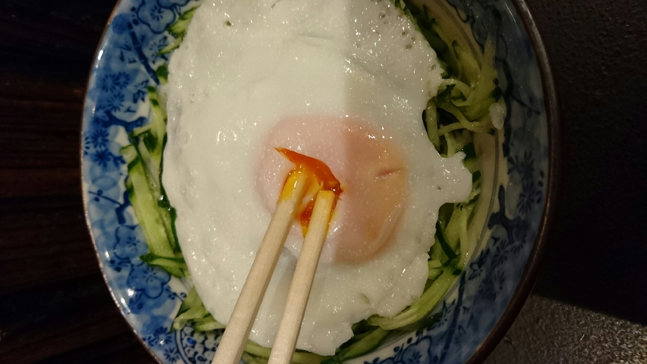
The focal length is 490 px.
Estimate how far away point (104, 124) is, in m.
0.148
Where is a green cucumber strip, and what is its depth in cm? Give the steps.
Pixel: (156, 188)
Edge pixels: (140, 135), (185, 268)
Size in the image = √((185 - 140)² + (268 - 135)²) = 140 px
Physical size ≈ 4.5 cm
Depth = focal length · physical size / size in the image = 490 · 4.5 / 140 = 15.8 cm
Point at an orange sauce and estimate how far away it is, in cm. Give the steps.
Pixel: (312, 182)
Edge pixels: (305, 235), (306, 155)
Size in the image = √((306 - 305)² + (235 - 155)²) = 80 px
Physical size ≈ 2.2 cm
Depth = focal length · physical size / size in the image = 490 · 2.2 / 80 = 13.5 cm
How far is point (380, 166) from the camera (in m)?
0.134
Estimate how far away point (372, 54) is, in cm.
13.3
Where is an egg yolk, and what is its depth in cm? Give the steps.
Pixel: (338, 172)
Edge pixels: (279, 123), (397, 230)
Size in the image = √((397 - 279)² + (230 - 123)²) = 159 px
Physical size ≈ 4.4 cm
Depth = focal length · physical size / size in the image = 490 · 4.4 / 159 = 13.6 cm
